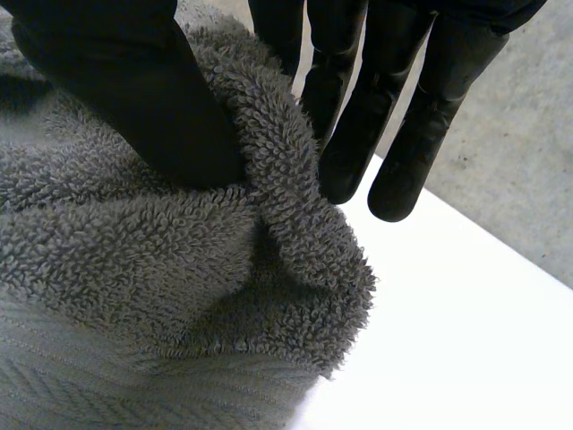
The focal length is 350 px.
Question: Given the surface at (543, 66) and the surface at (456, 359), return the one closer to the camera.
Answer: The surface at (456, 359)

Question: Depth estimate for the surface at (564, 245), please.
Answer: 54.2 cm

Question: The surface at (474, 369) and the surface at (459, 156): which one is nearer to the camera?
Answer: The surface at (474, 369)

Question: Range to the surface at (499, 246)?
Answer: 56.7 cm

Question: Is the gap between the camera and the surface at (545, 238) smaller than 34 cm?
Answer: No

